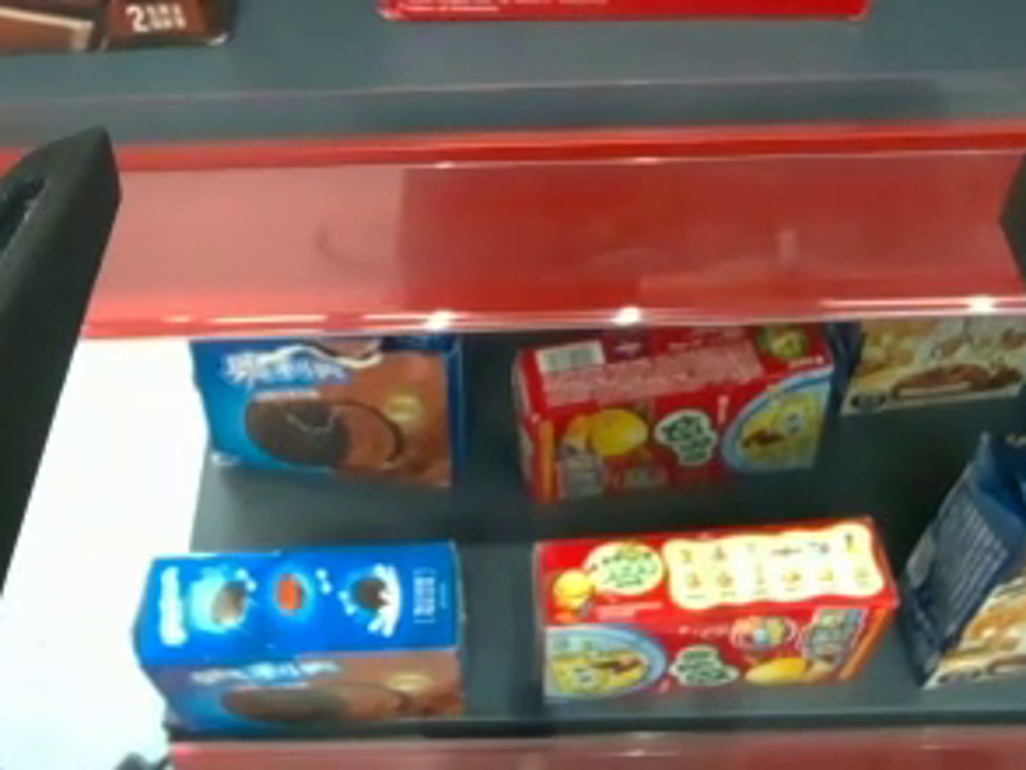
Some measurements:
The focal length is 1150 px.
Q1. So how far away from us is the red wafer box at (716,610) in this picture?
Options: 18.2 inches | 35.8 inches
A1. 18.2 inches

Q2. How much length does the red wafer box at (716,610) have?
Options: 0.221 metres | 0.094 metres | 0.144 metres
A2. 0.144 metres

